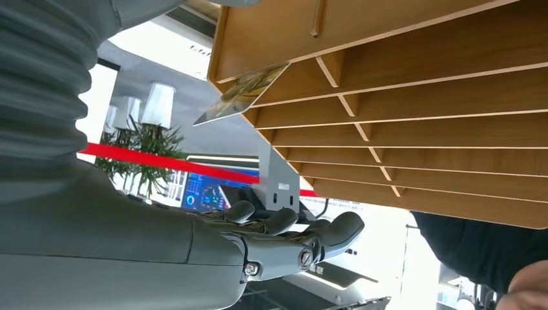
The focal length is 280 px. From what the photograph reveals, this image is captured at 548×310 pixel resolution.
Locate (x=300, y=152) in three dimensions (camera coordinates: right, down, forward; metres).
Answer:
(0.026, -0.006, 0.268)

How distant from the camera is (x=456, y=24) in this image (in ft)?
0.41

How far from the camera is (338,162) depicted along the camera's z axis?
23.7cm

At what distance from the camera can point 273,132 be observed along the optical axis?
261 mm

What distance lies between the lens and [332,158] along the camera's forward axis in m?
0.24

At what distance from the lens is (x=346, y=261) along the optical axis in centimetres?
566.8

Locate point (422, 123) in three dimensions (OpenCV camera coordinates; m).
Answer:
(0.093, -0.022, 0.172)

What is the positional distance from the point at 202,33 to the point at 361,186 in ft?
0.66

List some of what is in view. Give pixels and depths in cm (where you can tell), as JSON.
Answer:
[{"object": "rack", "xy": [413, 97]}, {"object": "printed card", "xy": [241, 96], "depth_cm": 16.5}]

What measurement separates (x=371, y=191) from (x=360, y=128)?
0.10 metres

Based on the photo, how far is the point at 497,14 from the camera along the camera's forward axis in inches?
4.59

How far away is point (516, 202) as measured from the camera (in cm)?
18.9

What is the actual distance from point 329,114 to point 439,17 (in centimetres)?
9.4

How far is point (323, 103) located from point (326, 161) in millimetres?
64

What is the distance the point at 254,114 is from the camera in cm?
24.4
